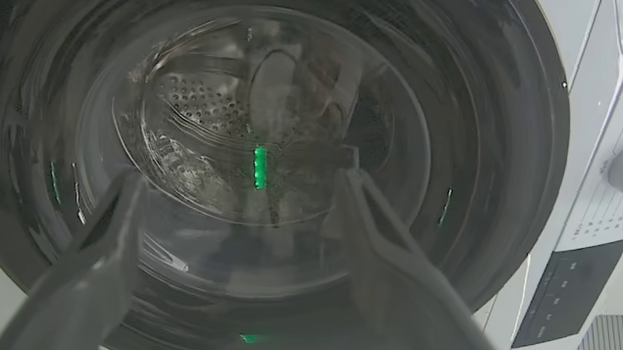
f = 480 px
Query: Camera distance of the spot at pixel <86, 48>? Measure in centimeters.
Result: 33.0 cm.
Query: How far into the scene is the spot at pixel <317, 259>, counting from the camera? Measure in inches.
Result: 19.7 in.
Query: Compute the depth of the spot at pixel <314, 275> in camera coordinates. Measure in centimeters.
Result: 50.1 cm.
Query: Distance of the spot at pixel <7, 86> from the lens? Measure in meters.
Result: 0.335 m.
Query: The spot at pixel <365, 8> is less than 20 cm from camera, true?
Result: Nope.
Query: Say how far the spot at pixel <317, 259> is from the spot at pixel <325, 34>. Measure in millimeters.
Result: 240 mm.
